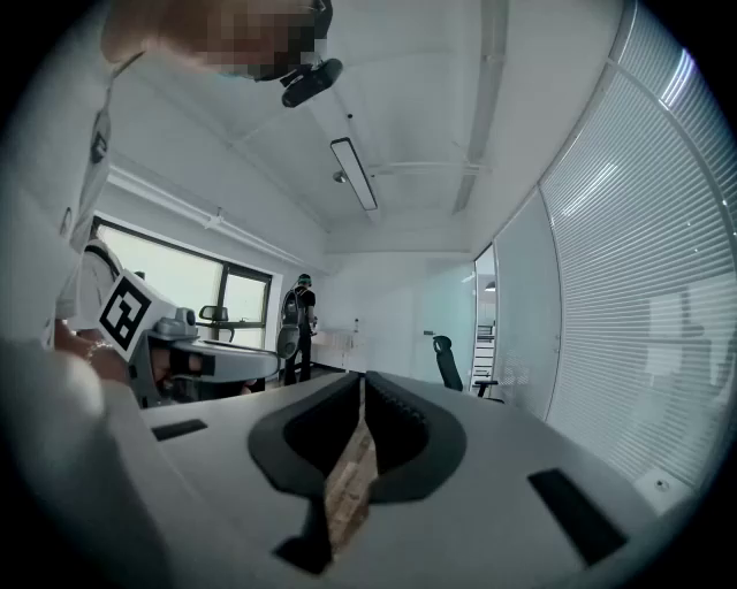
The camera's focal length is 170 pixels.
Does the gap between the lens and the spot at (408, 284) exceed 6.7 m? No.
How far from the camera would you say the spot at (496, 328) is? About 1.87 m.
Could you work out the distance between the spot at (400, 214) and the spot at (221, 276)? About 3.42 m.
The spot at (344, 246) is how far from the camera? About 3.73 m.
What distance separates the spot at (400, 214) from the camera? About 3.51 m.
